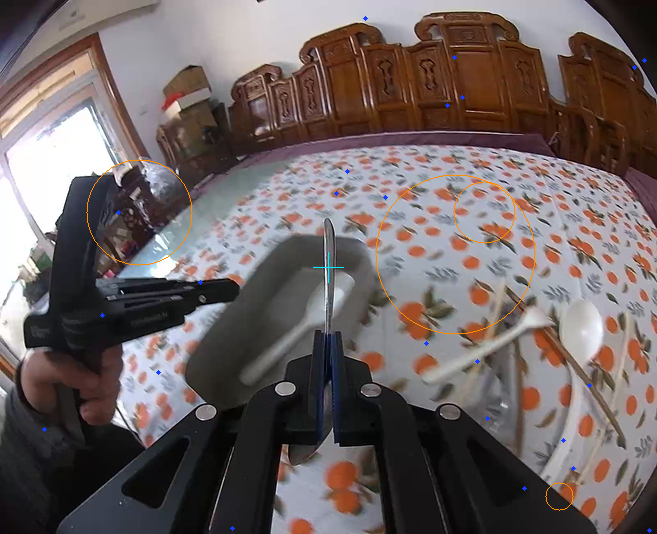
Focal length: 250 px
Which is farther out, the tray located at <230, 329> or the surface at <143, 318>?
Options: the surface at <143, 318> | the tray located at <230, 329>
the tray located at <230, 329>

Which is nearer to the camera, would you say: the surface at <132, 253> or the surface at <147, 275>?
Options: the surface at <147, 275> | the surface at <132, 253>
the surface at <147, 275>

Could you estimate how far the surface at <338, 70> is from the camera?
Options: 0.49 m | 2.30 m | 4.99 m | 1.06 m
1.06 m

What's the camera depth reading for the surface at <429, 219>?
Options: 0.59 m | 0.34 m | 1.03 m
0.34 m

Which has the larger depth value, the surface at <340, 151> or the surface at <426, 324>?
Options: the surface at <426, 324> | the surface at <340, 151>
the surface at <340, 151>

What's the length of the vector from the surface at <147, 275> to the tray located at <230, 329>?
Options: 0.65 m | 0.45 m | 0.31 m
0.45 m

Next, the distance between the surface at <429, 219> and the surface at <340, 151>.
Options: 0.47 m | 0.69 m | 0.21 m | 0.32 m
0.47 m

